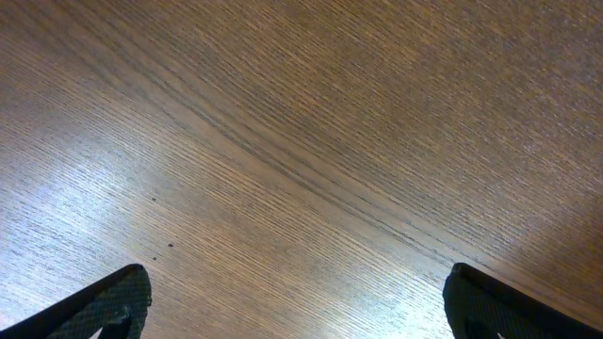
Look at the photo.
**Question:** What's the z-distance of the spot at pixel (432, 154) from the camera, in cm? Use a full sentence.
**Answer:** The spot at pixel (432, 154) lies at roughly 16.9 cm from the camera.

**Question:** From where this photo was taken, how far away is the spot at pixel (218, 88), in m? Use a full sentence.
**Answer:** In this image, the depth of the spot at pixel (218, 88) is roughly 0.170 m.

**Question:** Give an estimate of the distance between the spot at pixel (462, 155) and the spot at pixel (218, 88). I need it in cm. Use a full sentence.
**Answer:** The spot at pixel (218, 88) lies at a distance from the spot at pixel (462, 155) of about 14.0 cm.

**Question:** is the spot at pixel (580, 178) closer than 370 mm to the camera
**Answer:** yes

